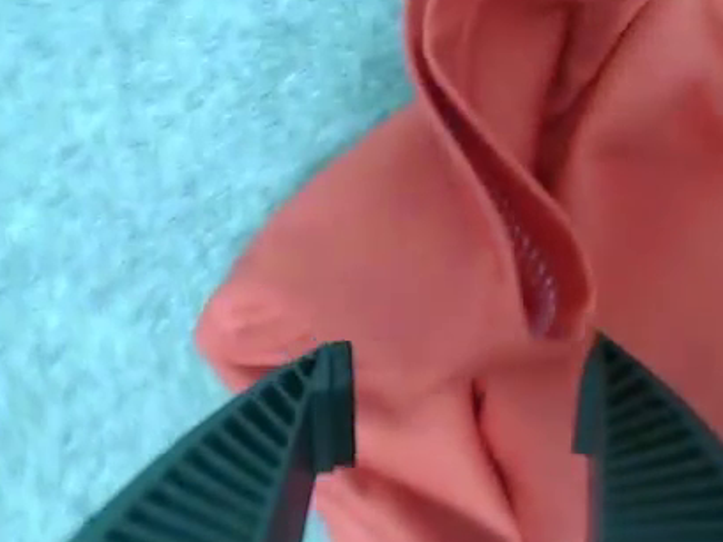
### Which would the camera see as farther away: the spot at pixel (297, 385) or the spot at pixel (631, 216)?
the spot at pixel (631, 216)

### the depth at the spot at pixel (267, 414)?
11 cm

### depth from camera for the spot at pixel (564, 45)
16 cm

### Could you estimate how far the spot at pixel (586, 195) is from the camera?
16 cm

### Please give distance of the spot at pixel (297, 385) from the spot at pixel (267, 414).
1 cm

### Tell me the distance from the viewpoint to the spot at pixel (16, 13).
22 cm

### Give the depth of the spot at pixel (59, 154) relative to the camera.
22 cm

